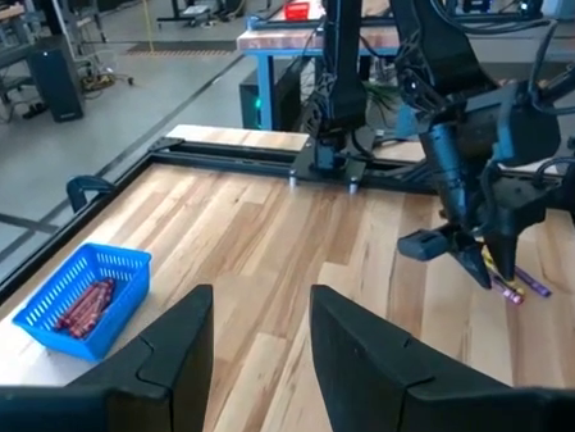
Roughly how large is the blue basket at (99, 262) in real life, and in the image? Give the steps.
Physical span ≈ 15.1 cm
Edge pixels: (52, 347), (119, 249)
Span in the image = √((119 − 52)² + (347 − 249)²) = 119 px
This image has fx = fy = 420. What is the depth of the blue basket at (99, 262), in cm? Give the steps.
Distance = focal length × physical span ÷ span in the image = 420 × 15.1 ÷ 119 = 53.3 cm
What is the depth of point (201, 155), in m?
0.852
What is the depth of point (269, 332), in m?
0.496
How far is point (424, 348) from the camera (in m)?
0.070
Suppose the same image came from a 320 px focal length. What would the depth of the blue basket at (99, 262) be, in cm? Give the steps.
Distance = focal length × physical span ÷ span in the image = 320 × 15.1 ÷ 119 = 40.6 cm
